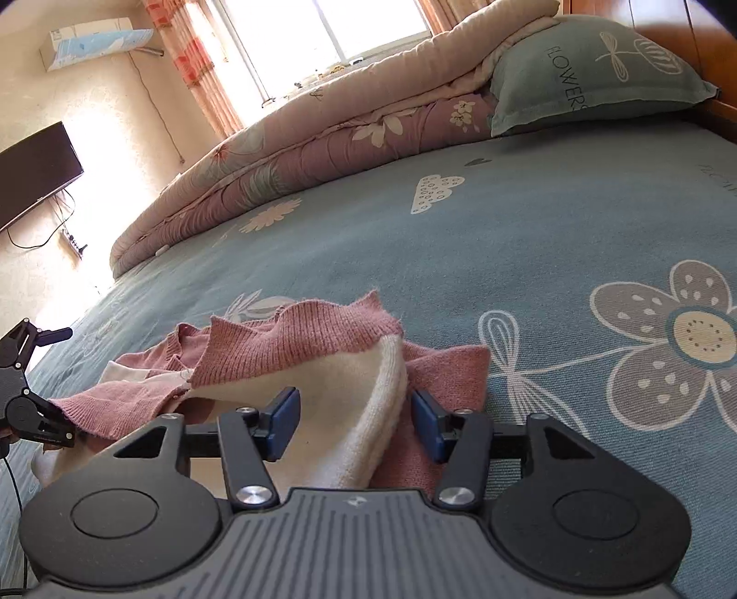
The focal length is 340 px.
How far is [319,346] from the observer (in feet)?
0.535

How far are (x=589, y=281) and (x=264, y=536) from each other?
232 mm

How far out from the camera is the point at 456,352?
0.534ft

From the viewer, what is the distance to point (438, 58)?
0.517m

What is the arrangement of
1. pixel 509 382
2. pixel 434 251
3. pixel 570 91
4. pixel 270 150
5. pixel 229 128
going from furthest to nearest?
pixel 229 128 → pixel 270 150 → pixel 570 91 → pixel 434 251 → pixel 509 382

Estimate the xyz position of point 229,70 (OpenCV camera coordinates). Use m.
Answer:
(-0.941, -1.819, 1.924)

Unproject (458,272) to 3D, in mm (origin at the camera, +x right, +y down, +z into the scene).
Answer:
(79, -35, 260)

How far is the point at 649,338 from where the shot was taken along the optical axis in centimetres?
13.9

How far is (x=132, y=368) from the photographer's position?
0.365 m

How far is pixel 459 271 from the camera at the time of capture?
260mm

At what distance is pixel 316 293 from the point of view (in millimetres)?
327

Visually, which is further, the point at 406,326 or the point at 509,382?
the point at 406,326

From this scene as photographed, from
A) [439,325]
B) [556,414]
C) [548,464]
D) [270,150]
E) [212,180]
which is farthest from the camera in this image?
[212,180]

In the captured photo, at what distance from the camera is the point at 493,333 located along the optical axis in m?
0.198

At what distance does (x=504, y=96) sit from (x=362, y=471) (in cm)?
56.9

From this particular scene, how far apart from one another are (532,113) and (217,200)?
81.8 cm

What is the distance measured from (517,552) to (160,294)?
2.283 ft

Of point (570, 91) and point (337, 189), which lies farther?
point (337, 189)

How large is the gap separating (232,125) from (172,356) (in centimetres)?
238.9

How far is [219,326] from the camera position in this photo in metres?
0.186

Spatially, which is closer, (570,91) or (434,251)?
(434,251)

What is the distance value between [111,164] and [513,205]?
95.69 inches

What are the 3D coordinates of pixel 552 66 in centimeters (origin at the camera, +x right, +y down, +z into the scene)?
(29.9, -38.3, 35.6)
